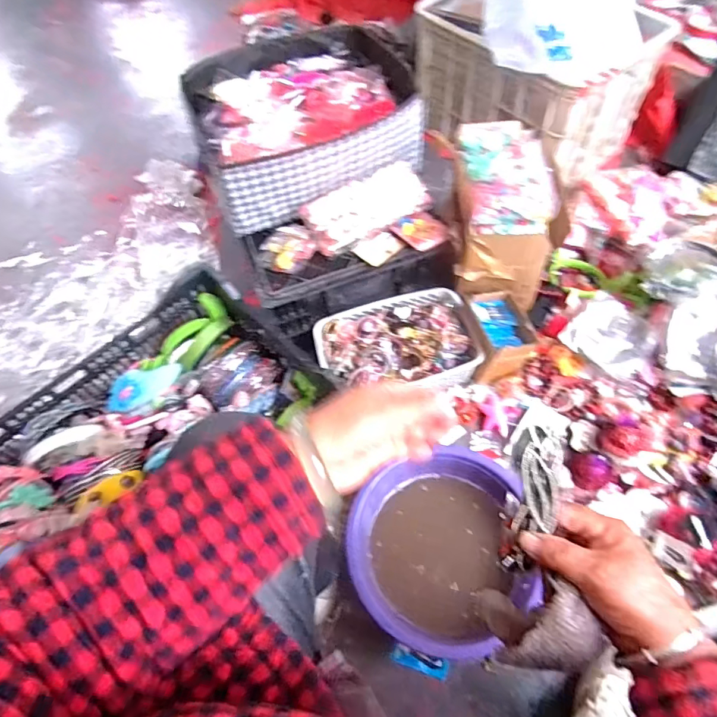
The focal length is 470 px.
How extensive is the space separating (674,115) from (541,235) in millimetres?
778

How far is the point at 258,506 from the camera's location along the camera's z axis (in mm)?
297

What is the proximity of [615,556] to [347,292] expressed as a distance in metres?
0.690

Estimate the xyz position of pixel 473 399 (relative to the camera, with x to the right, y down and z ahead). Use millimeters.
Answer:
(225, 81, 927)

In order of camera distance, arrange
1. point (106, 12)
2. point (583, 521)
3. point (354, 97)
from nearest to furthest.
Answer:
point (583, 521), point (354, 97), point (106, 12)

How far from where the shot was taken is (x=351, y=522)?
726mm

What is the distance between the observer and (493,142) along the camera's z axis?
90.5cm

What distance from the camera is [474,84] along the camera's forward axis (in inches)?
45.29

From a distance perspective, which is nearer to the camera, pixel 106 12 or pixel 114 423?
pixel 114 423

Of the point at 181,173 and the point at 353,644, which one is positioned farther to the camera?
the point at 181,173

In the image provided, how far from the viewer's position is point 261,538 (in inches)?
11.80

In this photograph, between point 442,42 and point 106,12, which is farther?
point 106,12

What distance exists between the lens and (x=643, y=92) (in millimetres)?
1171

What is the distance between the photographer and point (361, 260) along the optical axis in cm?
89.3

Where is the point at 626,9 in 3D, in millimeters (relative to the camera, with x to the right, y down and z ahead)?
(585, -762, 1037)

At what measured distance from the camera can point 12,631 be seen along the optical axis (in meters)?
0.250

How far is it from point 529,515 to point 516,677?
497mm

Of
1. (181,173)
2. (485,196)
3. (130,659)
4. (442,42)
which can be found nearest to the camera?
(130,659)

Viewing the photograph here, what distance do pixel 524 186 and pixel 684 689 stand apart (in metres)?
0.738

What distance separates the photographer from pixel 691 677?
0.929 ft

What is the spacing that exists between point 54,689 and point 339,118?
914mm

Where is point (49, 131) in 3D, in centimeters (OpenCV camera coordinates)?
(-106.3, -77.9, 163.0)

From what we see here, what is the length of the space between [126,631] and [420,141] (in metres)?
0.913
